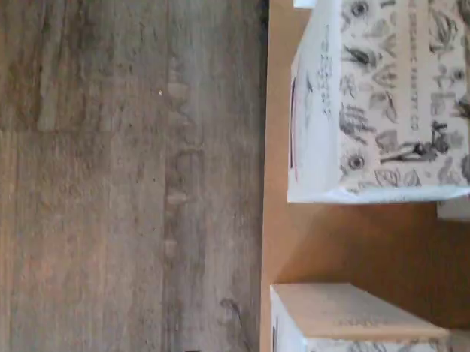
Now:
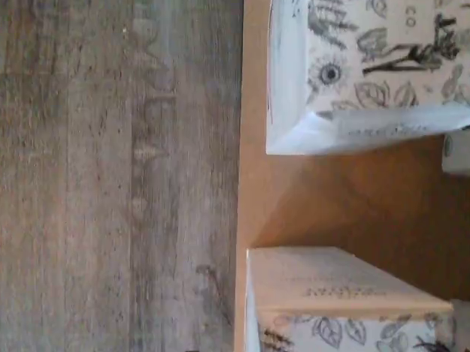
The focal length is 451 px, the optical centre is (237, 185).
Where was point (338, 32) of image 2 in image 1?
[361, 132]
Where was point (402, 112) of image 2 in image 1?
[409, 190]
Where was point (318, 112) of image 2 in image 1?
[348, 189]
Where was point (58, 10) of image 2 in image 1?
[102, 76]
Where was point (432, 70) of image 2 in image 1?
[430, 161]
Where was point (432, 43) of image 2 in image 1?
[430, 141]
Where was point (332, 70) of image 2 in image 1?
[357, 160]
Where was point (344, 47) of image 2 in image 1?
[366, 143]
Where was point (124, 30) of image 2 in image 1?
[160, 93]
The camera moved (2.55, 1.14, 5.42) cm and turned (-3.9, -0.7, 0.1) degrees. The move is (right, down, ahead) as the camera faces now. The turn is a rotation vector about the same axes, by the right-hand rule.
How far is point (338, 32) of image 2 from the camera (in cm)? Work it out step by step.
Same point in image 1: (361, 132)
Lens distortion: small
Corrected for the turn = (361, 132) rotated by (3.9, 0.7, -0.1) degrees = (368, 100)
Parallax in y = 100 − 32 = 68 px
Pixels from centre = 100 − 185 = -85 px
Depth = (focal length × move down − pixels from centre × move ahead) / parallax = (451 × 1.14 − (-85) × 5.42) / 68 = (514.14 − (-460.7)) / 68 = 974.84 / 68 = 14.3 cm
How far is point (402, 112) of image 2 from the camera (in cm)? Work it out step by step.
Same point in image 1: (409, 190)
Lens distortion: small
Corrected for the turn = (409, 190) rotated by (3.9, 0.7, -0.1) degrees = (416, 159)
Parallax in y = 159 − 112 = 47 px
Pixels from centre = 159 − 185 = -26 px
Depth = (focal length × move down − pixels from centre × move ahead) / parallax = (451 × 1.14 − (-26) × 5.42) / 47 = (514.14 − (-140.92)) / 47 = 655.06 / 47 = 13.9 cm
